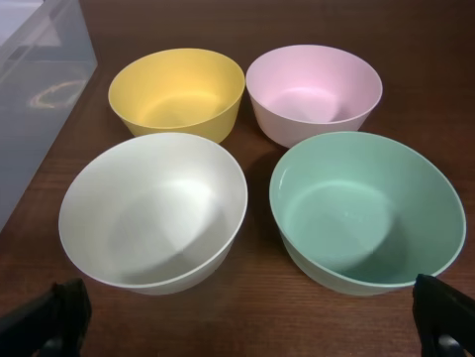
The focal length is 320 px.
Which half of the photo, left or right, would you crop off to get rid of the green cup seen at x=366, y=204?
1) right
2) left
-> 1)
Poking the yellow cup seen at x=174, y=93 so it drifts toward the pink cup seen at x=313, y=84: right or left side, as the camera sees it?
1) right
2) left
-> 2)
A tray lid slides in from the camera's right side. Which is hidden last: the yellow cup seen at x=174, y=93 or the green cup seen at x=366, y=204?
1) the green cup
2) the yellow cup
-> 2)
